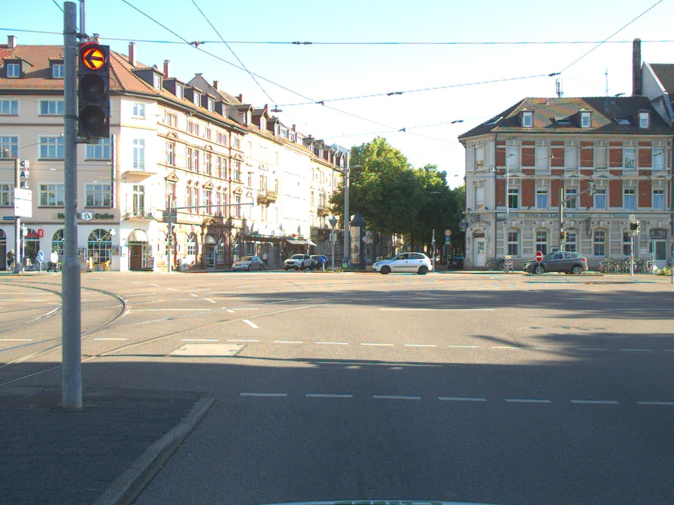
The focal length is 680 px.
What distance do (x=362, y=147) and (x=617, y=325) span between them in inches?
2292

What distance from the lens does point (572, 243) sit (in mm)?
57810

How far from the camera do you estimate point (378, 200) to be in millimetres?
70433

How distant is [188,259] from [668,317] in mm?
52955

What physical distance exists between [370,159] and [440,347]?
5857 centimetres

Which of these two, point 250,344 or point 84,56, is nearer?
point 84,56

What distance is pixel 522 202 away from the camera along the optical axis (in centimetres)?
5757

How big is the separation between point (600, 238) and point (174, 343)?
53950 mm

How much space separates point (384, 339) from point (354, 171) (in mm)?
59454

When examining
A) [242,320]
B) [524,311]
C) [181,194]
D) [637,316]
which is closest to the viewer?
[242,320]

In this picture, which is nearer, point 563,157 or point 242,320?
point 242,320

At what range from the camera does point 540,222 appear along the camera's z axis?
5748cm

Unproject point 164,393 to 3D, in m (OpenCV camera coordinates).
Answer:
(-1.74, 1.36, 6.92)

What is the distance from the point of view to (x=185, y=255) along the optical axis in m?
64.1

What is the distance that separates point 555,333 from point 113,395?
8.37m

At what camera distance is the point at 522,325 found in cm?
1344

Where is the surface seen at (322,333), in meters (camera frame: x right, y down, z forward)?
(-0.25, 1.35, 11.90)

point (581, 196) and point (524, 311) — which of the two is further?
point (581, 196)

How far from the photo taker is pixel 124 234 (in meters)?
57.5

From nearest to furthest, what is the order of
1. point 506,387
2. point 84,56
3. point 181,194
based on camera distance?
1. point 84,56
2. point 506,387
3. point 181,194

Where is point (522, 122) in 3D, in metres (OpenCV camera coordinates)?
(15.84, -10.62, 57.78)

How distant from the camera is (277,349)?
9.83 metres

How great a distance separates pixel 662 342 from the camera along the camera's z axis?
450 inches
